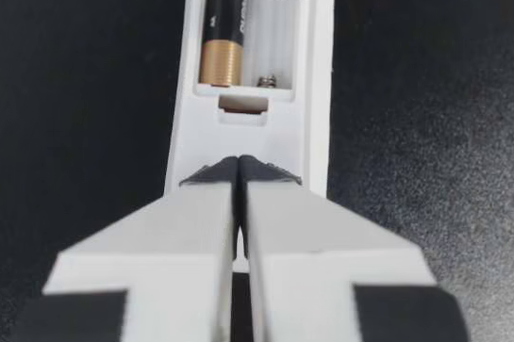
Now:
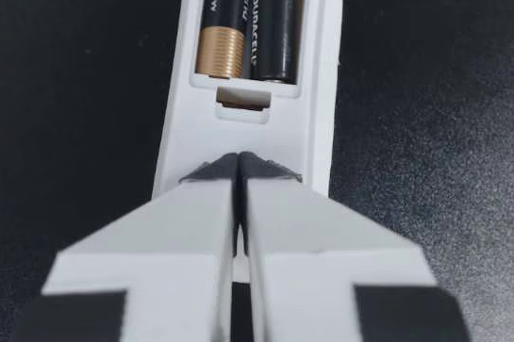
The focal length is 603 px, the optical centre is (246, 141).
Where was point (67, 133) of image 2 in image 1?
[84, 143]
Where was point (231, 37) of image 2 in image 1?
[230, 49]
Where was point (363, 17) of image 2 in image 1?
[353, 26]
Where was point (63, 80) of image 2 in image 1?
[79, 95]
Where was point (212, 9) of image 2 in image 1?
[212, 25]
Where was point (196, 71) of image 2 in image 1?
[199, 81]
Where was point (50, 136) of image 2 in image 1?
[69, 146]
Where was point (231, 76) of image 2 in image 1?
[231, 84]
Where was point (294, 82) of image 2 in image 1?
[290, 87]
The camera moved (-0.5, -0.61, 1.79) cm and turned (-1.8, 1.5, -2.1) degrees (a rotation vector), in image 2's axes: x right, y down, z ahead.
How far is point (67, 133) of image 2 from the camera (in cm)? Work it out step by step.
In image 1: (84, 143)
Lens distortion: small
Without the rotation = (84, 143) rotated by (1.8, -1.5, 2.1) degrees = (67, 118)
Shift in y = 118 − 133 = -15 px
Pixels from centre = 118 − 141 = -23 px
Depth = (focal length × move down − pixels from centre × move ahead) ÷ shift = (603 × (-0.61) − (-23) × 1.79) ÷ (-15) = (-367.83 − (-41.17)) ÷ (-15) = -326.66 ÷ (-15) = 21.8 cm
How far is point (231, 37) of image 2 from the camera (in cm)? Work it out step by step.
In image 1: (230, 49)
Lens distortion: small
Without the rotation = (230, 49) rotated by (1.8, -1.5, 2.1) degrees = (218, 29)
Shift in x = 218 − 231 = -13 px
Pixels from centre = 218 − 246 = -28 px
Depth = (focal length × move right − pixels from centre × move ahead) ÷ shift = (603 × (-0.5) − (-28) × 1.79) ÷ (-13) = (-301.5 − (-50.12)) ÷ (-13) = -251.38 ÷ (-13) = 19.3 cm
